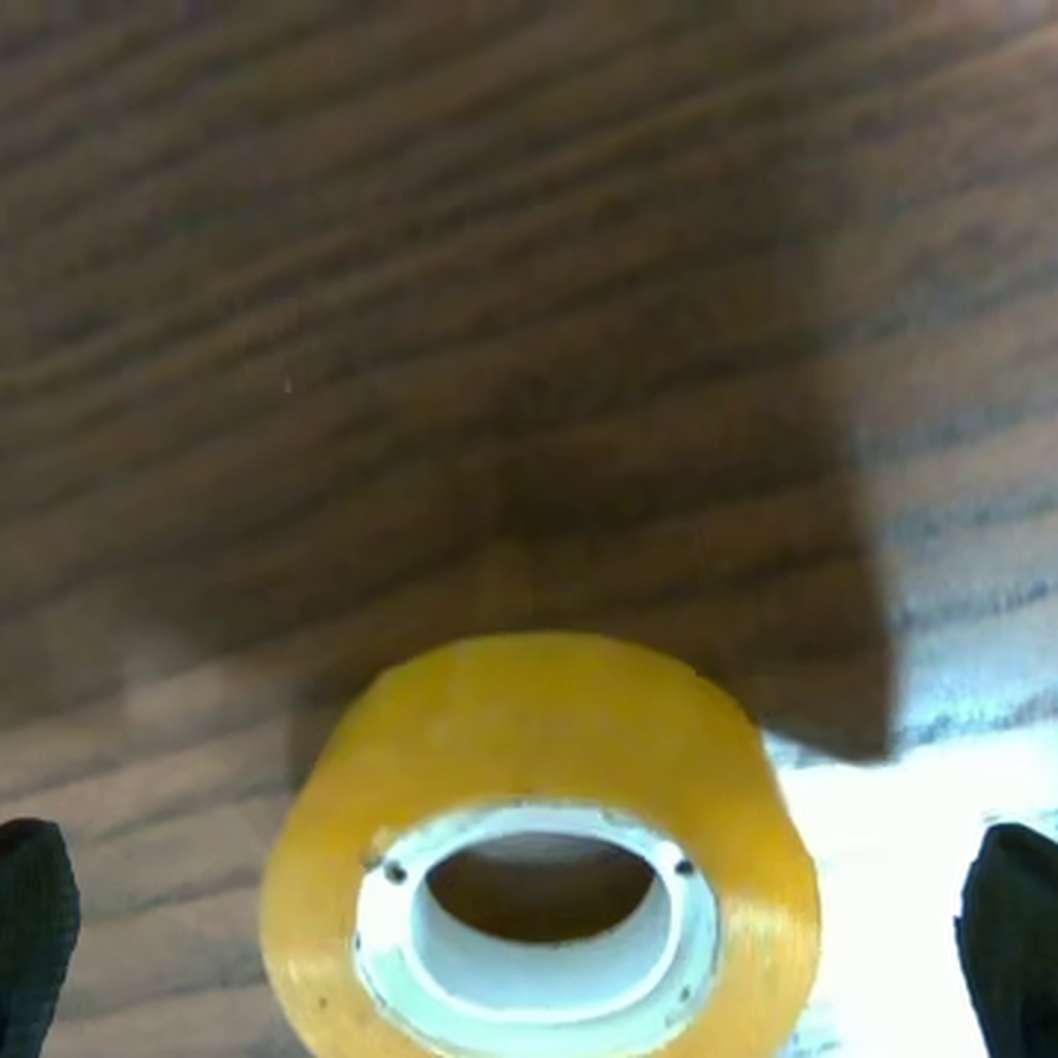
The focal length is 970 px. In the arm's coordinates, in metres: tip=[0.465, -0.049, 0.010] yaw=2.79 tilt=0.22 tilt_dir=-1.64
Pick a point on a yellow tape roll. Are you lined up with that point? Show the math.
Yellow tape roll: at (539, 890)
Spot straight below the gripper: (501, 873)
Offset right in the picture ≈ 0.004 m
Offset up in the picture ≈ -0.013 m
Picture right, in the arm's axes = (cos(yaw), sin(yaw)) = (cos(2.79), sin(2.79)) = (-0.939, 0.344)
Picture up, in the arm's axes = (-sin(yaw), cos(yaw)) = (-0.344, -0.939)
Move = offset right × picture right + offset up × picture up = 0.004 × (-0.939, 0.344) + (-0.013) × (-0.344, -0.939) = (0.001, 0.014) m
Target = tip + move = (0.465, -0.049) + (0.001, 0.014) = (0.466, -0.035) m
Distance to move = √(0.001² + 0.014²) = 0.014 m
Lined up (within 0.02 m)? 0.014 < 0.02, so yes
